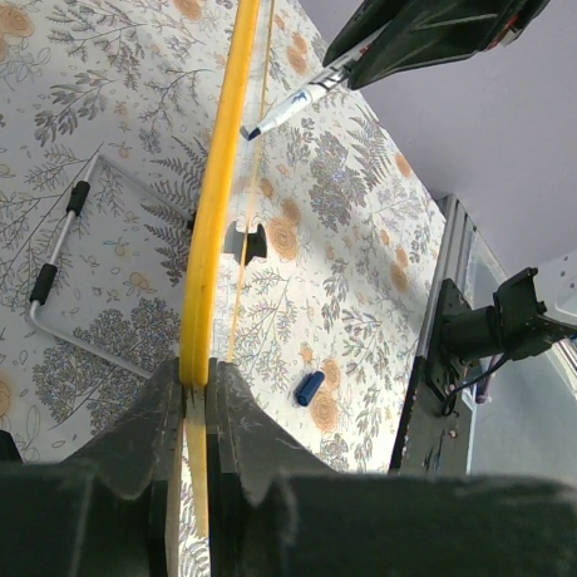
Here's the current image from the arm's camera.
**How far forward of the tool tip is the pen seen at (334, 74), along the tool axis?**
16.4 cm.

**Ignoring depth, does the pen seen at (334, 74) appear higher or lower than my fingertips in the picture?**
Higher.

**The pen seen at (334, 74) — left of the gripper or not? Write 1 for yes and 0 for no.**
0

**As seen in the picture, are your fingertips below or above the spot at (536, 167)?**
Below.

